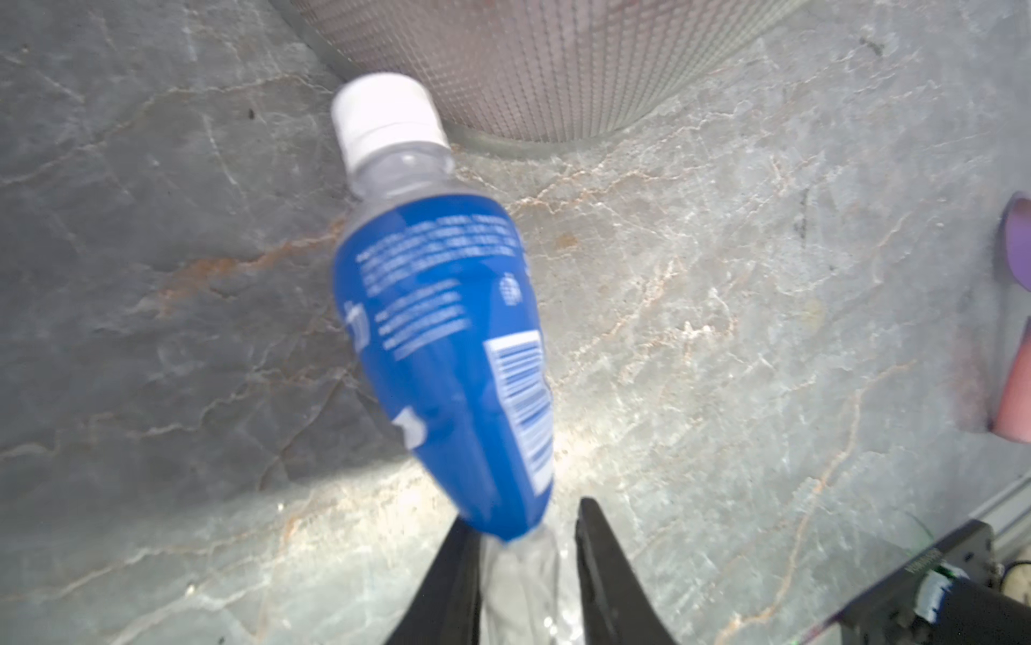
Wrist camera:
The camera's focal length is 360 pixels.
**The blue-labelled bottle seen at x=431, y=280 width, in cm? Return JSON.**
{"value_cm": 4.2}

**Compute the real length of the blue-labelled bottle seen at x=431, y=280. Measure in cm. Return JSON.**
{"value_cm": 11.0}

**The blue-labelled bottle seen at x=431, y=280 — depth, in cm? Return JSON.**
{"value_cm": 7.6}

